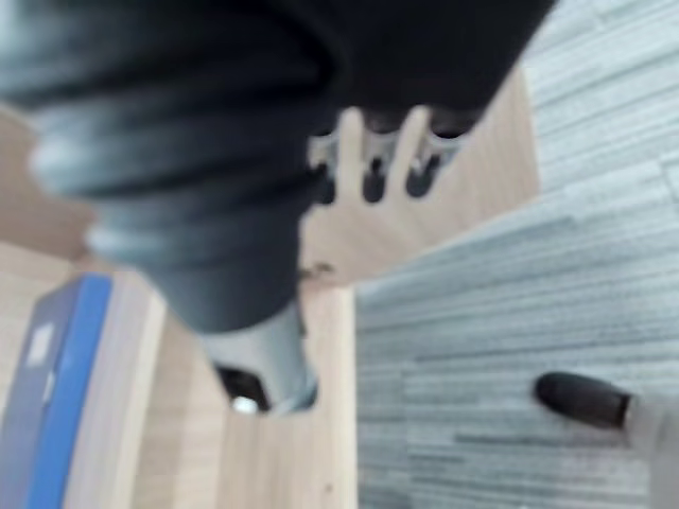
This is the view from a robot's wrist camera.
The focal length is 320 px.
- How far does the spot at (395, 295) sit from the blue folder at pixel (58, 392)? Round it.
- 61 centimeters.
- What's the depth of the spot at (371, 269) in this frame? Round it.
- 72 centimeters.
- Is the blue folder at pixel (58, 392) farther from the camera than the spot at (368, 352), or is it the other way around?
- The spot at (368, 352).
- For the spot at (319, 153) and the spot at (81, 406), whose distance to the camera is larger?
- The spot at (81, 406).
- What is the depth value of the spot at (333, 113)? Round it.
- 6 centimeters.
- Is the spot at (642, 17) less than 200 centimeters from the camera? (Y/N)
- Y.
